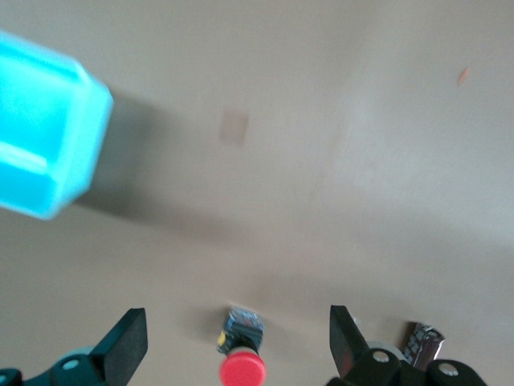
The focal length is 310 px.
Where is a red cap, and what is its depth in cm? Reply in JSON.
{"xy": [242, 369], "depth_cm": 25.4}
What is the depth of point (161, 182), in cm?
29.2
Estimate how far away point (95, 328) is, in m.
0.314
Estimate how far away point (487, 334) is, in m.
0.363
